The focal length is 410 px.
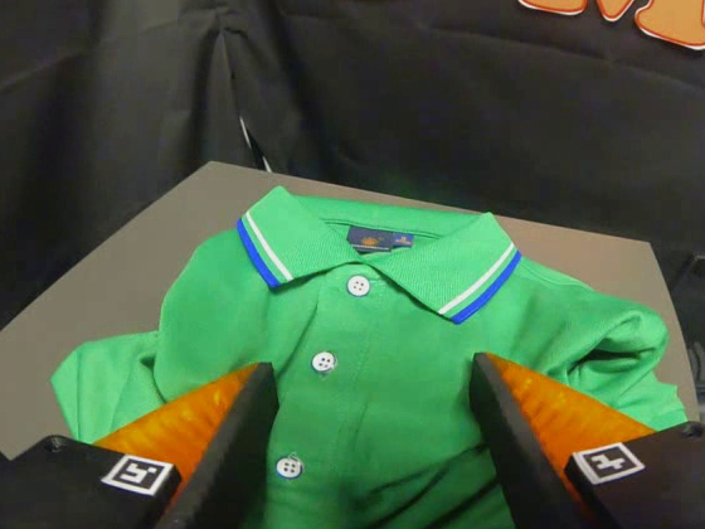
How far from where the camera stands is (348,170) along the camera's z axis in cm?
91.1

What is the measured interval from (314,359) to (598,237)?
0.877 feet

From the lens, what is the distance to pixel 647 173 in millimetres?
634

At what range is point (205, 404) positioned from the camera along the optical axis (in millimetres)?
120

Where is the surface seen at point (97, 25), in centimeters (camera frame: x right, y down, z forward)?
(-44.4, -42.7, 45.9)

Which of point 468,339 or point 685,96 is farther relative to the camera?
point 685,96

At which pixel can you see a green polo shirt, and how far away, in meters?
(372, 343), 0.167 meters

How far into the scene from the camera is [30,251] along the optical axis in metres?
0.56

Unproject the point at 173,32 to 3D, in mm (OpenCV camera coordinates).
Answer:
(-360, -493, 601)

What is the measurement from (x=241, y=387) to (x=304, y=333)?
45mm

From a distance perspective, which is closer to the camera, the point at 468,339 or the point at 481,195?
the point at 468,339

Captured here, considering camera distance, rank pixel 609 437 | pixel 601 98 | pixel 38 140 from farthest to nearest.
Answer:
pixel 601 98
pixel 38 140
pixel 609 437

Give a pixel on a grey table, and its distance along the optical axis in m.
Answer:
(108, 292), 0.292 m

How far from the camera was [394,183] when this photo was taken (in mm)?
896

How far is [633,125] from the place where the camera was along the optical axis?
0.58 metres

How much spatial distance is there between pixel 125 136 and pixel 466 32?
0.68 m

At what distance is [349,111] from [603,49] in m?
0.54

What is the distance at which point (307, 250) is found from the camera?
0.631 feet

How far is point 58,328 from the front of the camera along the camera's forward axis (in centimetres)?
26.3
